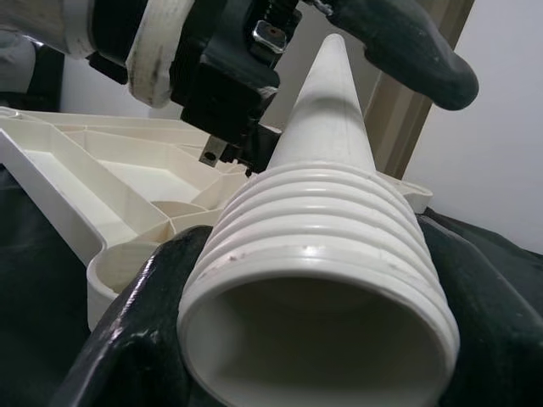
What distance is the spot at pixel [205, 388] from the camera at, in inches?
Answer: Roughly 2.4 in.
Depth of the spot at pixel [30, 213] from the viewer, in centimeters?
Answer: About 26.7 cm.
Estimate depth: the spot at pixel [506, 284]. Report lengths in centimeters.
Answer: 6.1 cm or so.
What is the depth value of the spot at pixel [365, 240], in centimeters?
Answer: I'd estimate 5.4 cm.
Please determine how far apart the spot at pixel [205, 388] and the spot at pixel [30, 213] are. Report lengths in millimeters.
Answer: roughly 273 mm
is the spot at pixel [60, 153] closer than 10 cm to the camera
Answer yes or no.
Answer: No
